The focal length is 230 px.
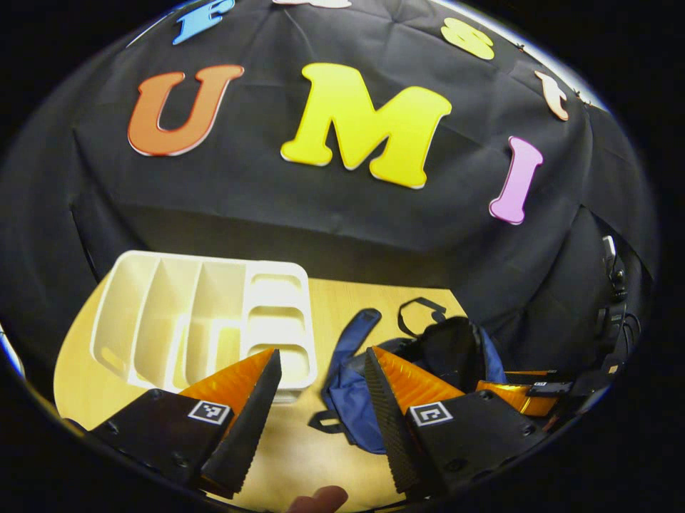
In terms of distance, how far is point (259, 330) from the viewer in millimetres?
263

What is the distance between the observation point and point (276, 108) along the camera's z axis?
34.4 centimetres

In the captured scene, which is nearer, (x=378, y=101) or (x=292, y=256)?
(x=378, y=101)

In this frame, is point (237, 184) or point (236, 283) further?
point (237, 184)

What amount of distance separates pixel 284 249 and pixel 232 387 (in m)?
0.48

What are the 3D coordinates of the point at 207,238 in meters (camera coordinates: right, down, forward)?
(-0.337, -0.053, 0.496)

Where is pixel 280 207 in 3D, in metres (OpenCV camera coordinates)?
(-0.136, -0.123, 0.473)

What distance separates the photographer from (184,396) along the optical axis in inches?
2.25

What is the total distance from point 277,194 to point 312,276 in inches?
10.75

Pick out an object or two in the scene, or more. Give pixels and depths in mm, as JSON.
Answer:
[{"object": "white bookshelf", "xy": [203, 320], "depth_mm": 359}, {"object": "schoolbag", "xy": [424, 356], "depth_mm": 366}]

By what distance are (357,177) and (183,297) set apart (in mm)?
442

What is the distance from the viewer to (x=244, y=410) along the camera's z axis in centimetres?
6.5

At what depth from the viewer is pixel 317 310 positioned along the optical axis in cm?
52.4

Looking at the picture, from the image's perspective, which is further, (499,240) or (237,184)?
(499,240)

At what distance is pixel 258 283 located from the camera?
0.32 meters

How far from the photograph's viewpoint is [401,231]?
548mm

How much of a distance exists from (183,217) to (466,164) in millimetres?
699

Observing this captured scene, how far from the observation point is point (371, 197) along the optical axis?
0.48 meters
